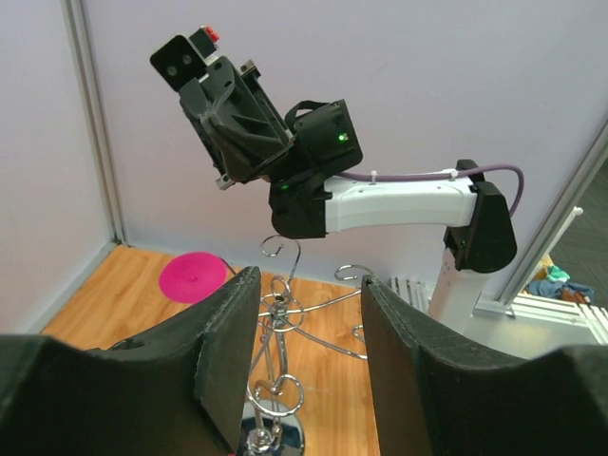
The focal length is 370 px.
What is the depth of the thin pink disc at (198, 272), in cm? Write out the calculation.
Real span ≈ 7.5 cm
Edges: (163, 294), (221, 259)
Span in the image = √((221 − 163)² + (294 − 259)²) = 68 px
Depth = focal length × real span ÷ span in the image = 370 × 7.5 ÷ 68 = 40.8 cm
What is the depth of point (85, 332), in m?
0.720
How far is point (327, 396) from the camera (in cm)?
68.3
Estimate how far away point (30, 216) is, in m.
0.677
